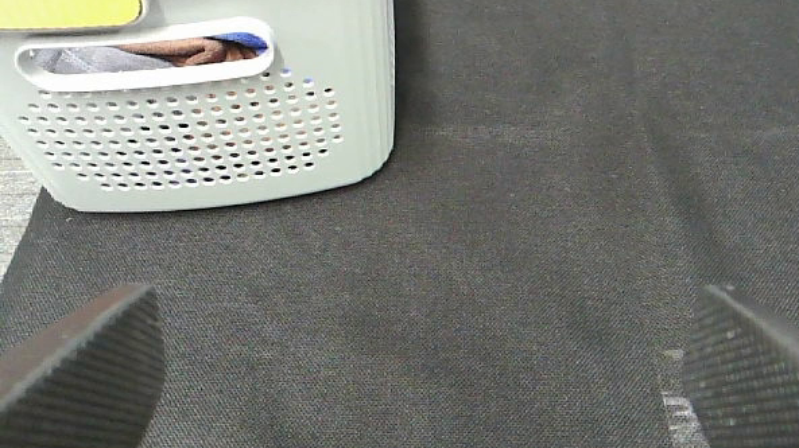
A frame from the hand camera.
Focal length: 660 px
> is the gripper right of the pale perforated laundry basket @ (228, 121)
Yep
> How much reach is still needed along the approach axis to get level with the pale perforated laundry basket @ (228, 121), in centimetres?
Around 25.5 cm
